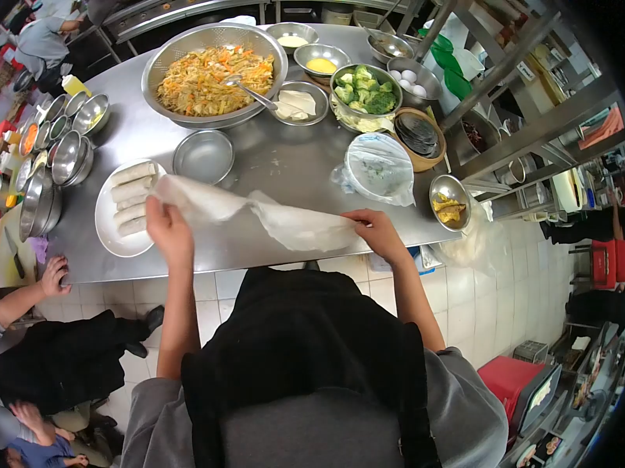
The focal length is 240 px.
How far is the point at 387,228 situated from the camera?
1.359ft

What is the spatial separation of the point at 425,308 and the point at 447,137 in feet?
1.808

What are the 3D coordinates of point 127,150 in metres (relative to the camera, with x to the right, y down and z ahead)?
(-0.525, -0.254, 0.514)

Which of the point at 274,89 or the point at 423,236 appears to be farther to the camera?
the point at 423,236

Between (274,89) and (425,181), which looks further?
(425,181)

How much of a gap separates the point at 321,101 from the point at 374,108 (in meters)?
0.159

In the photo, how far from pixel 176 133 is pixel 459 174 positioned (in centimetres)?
80.3

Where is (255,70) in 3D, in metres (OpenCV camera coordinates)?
(-0.121, -0.388, 0.460)

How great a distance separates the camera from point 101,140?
504 mm

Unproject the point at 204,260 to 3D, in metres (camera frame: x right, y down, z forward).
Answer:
(-0.247, 0.060, 0.515)

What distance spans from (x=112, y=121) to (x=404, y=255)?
90.2 cm

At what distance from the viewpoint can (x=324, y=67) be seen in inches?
22.41

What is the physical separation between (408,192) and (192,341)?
522 millimetres

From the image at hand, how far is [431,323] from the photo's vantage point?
360mm

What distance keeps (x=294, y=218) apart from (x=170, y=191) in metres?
0.226

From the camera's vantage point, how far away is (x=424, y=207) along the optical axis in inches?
24.11

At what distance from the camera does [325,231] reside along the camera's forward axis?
0.465 metres

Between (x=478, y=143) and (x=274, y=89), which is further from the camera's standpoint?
(x=478, y=143)

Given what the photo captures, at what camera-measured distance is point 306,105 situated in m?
0.559

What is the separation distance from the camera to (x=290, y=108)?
21.58 inches

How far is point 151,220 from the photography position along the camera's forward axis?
0.296 meters
